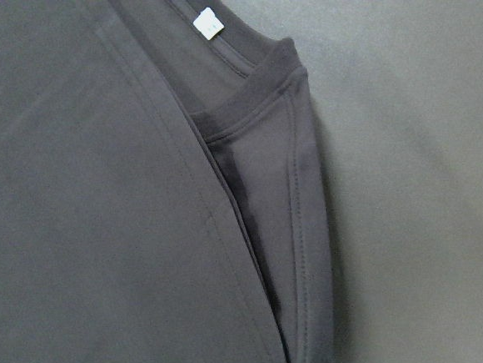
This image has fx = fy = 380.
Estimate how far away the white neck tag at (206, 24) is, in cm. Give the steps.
Actual size ≈ 1.3 cm
Edge pixels: (199, 31), (216, 16)
Apparent size = √((216 - 199)² + (31 - 16)²) = 23 px
Distance = focal length · actual size / apparent size = 380 · 1.3 / 23 = 21.5 cm
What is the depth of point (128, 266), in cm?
24.2
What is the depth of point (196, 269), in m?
0.226
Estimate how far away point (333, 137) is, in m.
0.213
